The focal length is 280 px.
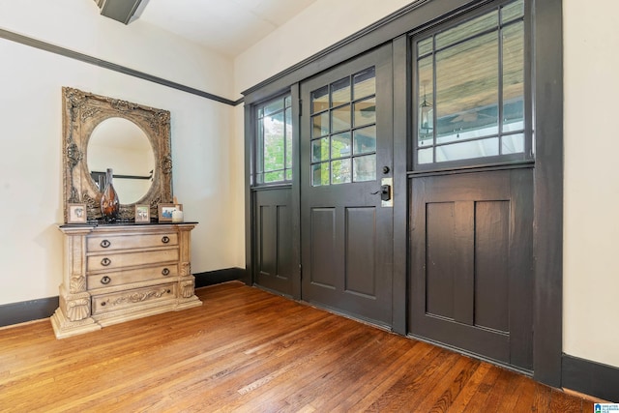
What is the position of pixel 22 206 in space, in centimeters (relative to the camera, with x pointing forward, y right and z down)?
(234, -238, 0)

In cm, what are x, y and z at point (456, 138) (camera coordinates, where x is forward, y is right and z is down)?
(193, 100, -46)

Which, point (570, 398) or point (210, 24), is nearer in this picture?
point (570, 398)

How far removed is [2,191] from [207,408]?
2446 millimetres

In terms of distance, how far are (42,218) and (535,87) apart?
3.72 metres

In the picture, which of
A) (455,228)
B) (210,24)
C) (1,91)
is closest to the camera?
(455,228)

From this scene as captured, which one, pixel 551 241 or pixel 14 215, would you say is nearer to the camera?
pixel 551 241

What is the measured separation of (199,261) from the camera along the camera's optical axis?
3.43 metres

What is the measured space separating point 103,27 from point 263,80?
1595 mm

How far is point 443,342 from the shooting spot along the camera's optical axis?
192 cm

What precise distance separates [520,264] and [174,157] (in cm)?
332

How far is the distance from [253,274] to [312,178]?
1500mm

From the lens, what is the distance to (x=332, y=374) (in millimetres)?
1598

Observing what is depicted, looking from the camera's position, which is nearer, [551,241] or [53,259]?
[551,241]

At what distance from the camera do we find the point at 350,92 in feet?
8.13

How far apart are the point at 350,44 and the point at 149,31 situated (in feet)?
7.26

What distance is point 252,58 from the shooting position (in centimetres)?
347

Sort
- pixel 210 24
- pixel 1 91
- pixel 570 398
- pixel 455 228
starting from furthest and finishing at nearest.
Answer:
pixel 210 24, pixel 1 91, pixel 455 228, pixel 570 398

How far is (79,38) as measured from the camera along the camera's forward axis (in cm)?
262

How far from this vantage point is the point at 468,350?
181 cm

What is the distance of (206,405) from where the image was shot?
1335 mm

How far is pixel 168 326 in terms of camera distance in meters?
2.29

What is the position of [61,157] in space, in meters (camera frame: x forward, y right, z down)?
(2.52, -2.21, -0.44)
